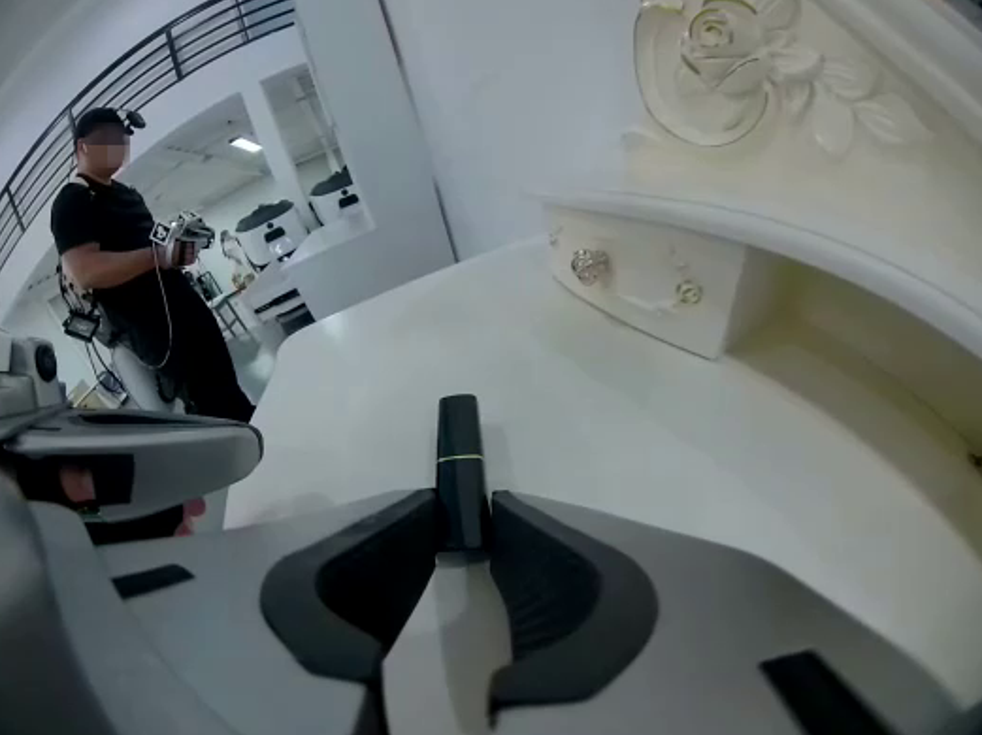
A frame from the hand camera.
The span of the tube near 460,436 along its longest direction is 6.8 centimetres.
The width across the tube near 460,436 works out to 2.1 centimetres.
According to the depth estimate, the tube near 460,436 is 12.2 centimetres from the camera.
